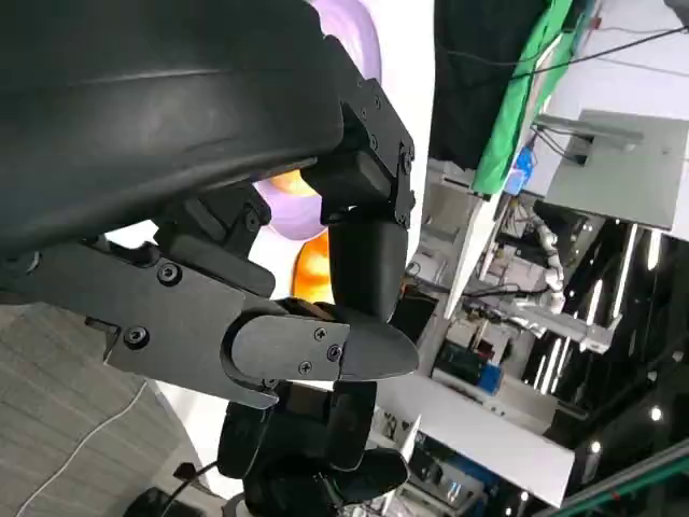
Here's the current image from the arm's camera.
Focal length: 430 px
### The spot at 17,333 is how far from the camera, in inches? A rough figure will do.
Close to 38 in.

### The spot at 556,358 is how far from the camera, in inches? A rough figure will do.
Close to 186 in.

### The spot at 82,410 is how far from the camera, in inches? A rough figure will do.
Close to 48 in.

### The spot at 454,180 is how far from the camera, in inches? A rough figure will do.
Close to 43 in.

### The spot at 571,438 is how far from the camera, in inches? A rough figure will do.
Close to 177 in.

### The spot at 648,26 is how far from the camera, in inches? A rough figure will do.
Close to 66 in.

